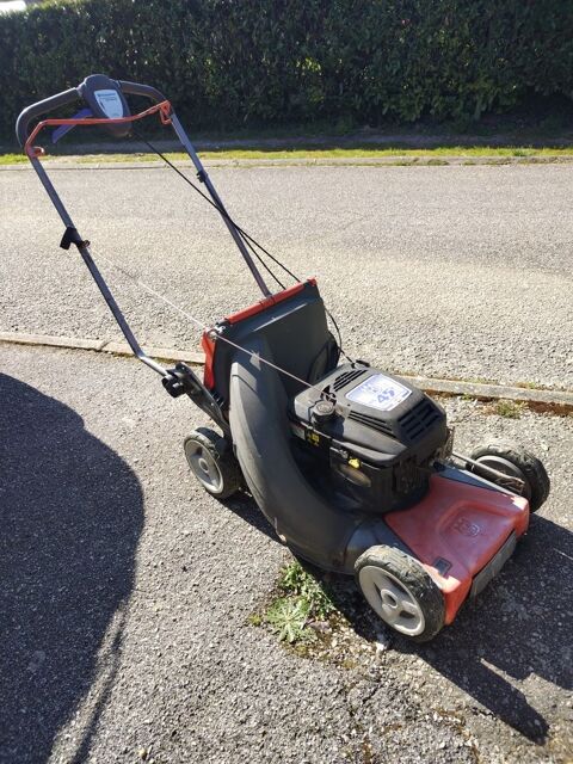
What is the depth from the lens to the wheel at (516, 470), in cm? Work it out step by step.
Edge pixels: (474, 450), (546, 500)
Real span across the line of sight ≈ 22.8 cm
Span in pixels = √((546 - 474)² + (500 - 450)²) = 88 px
Focal length ≈ 570 px
Depth = focal length · real span / span in pixels = 570 · 22.8 / 88 = 147.7 cm
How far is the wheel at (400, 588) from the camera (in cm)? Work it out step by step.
Edge pixels: (365, 551), (438, 633)
Real span across the line of sight ≈ 23.5 cm
Span in pixels = √((438 - 365)² + (633 - 551)²) = 110 px
Depth = focal length · real span / span in pixels = 570 · 23.5 / 110 = 121.8 cm
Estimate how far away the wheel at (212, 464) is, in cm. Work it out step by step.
Edge pixels: (196, 429), (231, 498)
Real span across the line of sight ≈ 22.1 cm
Span in pixels = √((231 - 196)² + (498 - 429)²) = 77 px
Depth = focal length · real span / span in pixels = 570 · 22.1 / 77 = 163.6 cm
